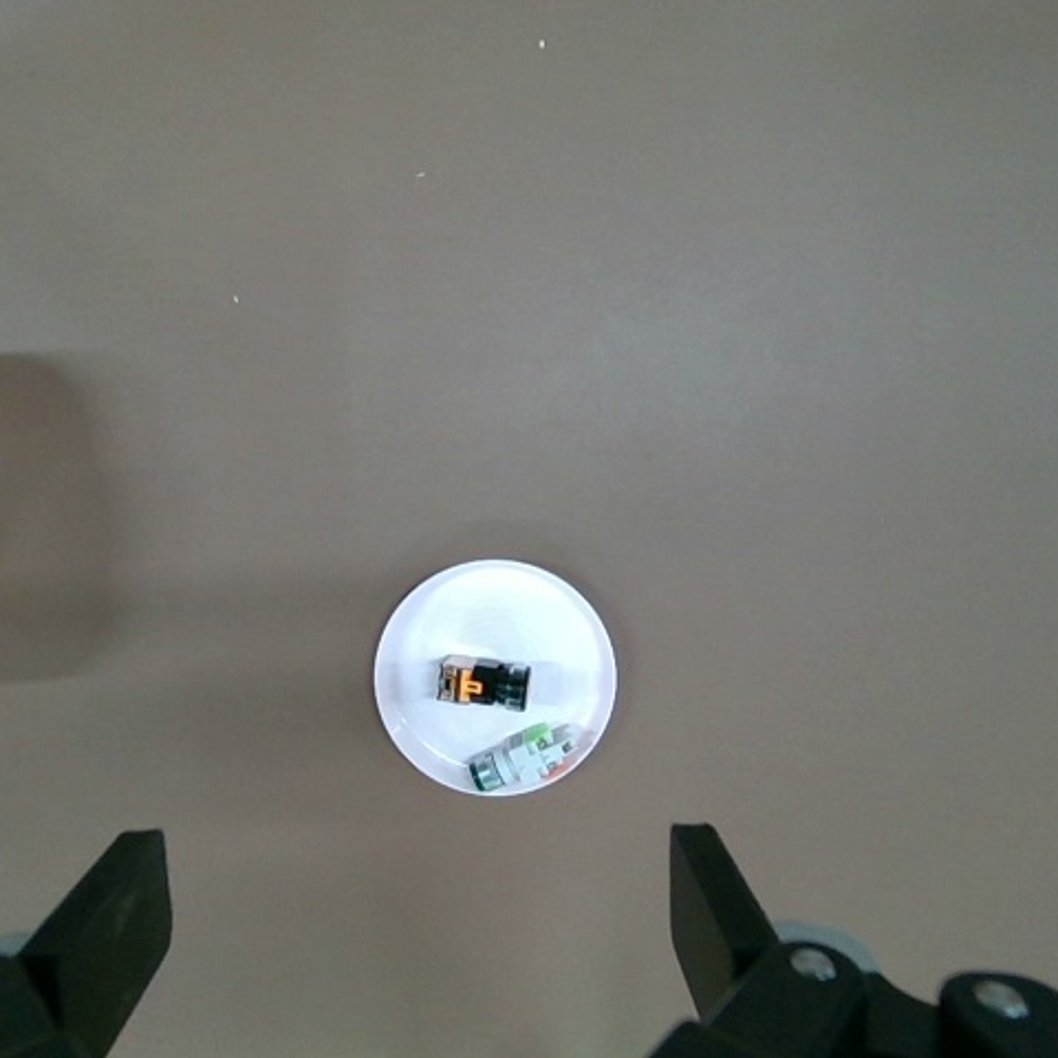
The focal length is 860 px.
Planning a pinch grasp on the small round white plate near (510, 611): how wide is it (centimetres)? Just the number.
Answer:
18.1
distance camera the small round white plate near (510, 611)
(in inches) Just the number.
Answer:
26.0
